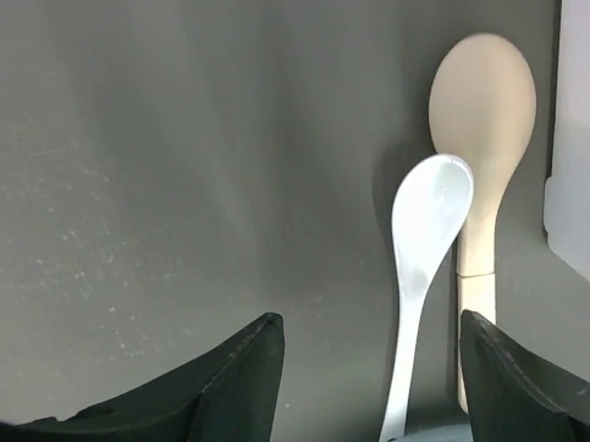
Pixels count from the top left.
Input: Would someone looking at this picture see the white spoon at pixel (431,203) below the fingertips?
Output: No.
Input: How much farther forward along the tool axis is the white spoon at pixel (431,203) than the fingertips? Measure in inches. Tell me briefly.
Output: Something like 1.1 inches.
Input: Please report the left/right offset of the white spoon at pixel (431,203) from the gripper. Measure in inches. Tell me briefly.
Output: Close to 0.7 inches right.
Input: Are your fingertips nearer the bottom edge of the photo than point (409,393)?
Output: No.
